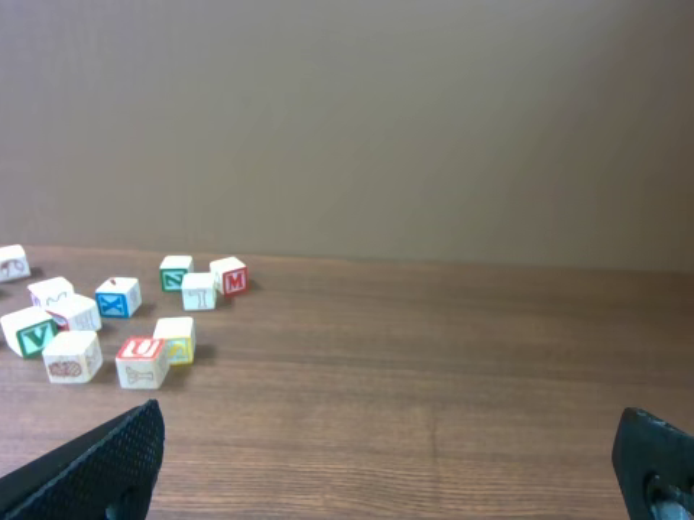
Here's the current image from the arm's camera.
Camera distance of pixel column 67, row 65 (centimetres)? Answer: In this image, the depth of pixel column 67, row 65 is roughly 56.1 centimetres.
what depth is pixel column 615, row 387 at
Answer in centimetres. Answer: From the lens, pixel column 615, row 387 is about 40.8 centimetres away.
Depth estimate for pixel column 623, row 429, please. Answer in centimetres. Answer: Pixel column 623, row 429 is at a depth of 8.7 centimetres.
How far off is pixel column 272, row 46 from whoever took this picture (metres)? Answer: From where the picture was taken, pixel column 272, row 46 is about 0.543 metres away.
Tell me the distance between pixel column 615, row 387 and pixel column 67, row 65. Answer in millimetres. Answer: Between pixel column 615, row 387 and pixel column 67, row 65, the distance is 676 millimetres.
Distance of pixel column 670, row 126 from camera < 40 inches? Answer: yes
